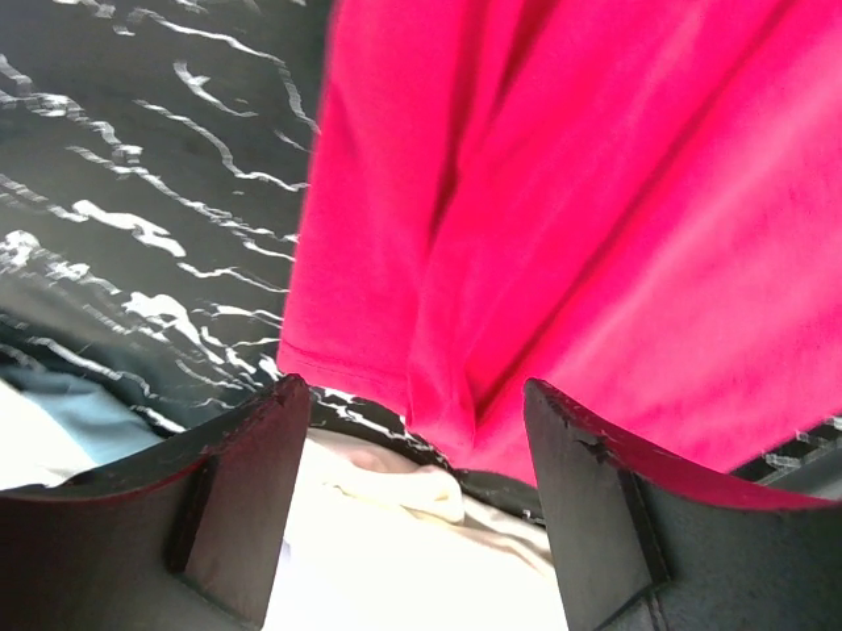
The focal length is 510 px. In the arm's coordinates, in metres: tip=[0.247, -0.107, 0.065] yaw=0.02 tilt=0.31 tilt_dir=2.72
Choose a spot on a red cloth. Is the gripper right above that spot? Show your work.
Red cloth: at (580, 196)
Spot straight below the gripper: (456, 286)
Offset right in the image ≈ 0.035 m
Offset up in the image ≈ 0.038 m
Image right, in the arm's axes = (cos(yaw), sin(yaw)) = (cos(0.02), sin(0.02)) = (1.000, 0.020)
Image up, in the arm's axes = (-sin(yaw), cos(yaw)) = (-0.020, 1.000)
Move = offset right · image right + offset up · image up = 0.035 · (1.000, 0.020) + 0.038 · (-0.020, 1.000) = (0.034, 0.039) m
Target = tip + move = (0.247, -0.107) + (0.034, 0.039) = (0.281, -0.068) m
Length of the move = √(0.034² + 0.039²) = 0.052 m
Lined up (within 0.02 m)? 0.052 ≥ 0.02, so no
